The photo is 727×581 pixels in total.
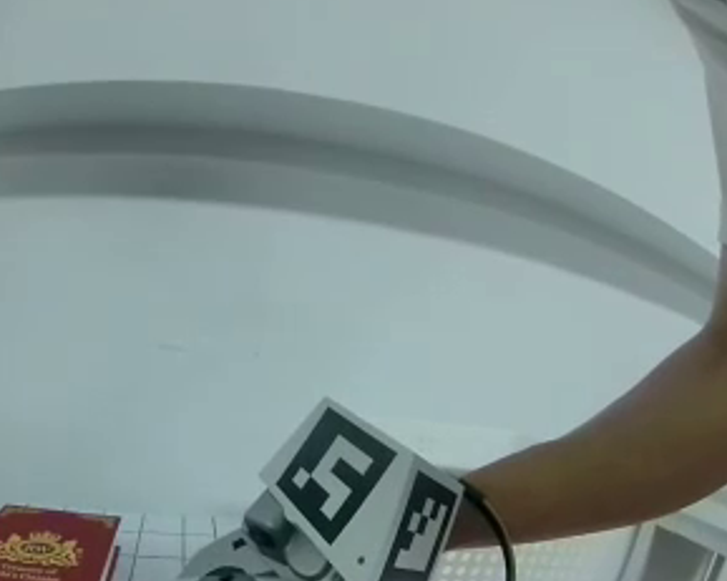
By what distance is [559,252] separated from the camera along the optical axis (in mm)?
1038

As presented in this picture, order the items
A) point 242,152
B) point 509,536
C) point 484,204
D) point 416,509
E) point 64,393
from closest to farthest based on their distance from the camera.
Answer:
point 416,509, point 509,536, point 64,393, point 242,152, point 484,204

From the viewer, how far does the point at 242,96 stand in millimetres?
642

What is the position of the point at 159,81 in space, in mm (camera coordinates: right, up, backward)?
(-313, 375, -570)

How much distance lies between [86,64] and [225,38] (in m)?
0.244

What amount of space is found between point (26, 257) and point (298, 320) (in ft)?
1.881

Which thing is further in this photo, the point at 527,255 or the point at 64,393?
the point at 527,255

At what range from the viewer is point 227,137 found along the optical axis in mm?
753

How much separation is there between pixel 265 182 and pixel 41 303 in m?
0.517

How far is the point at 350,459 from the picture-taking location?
0.165 m

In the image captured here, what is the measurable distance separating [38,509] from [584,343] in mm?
1260

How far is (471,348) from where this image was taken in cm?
89.8

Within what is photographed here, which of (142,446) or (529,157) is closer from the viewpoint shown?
(142,446)

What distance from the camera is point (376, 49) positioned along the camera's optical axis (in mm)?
718

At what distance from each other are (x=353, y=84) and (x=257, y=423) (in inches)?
26.00

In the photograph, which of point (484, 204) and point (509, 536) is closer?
point (509, 536)

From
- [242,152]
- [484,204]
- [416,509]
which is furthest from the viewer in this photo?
[484,204]

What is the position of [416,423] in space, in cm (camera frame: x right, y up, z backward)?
(9.2, -20.8, -60.4)

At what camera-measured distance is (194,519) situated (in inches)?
19.87

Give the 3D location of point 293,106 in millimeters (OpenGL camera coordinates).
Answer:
(-111, 337, -685)

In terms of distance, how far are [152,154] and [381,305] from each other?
22.17 inches

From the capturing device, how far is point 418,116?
0.725 m

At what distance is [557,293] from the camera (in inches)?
40.10
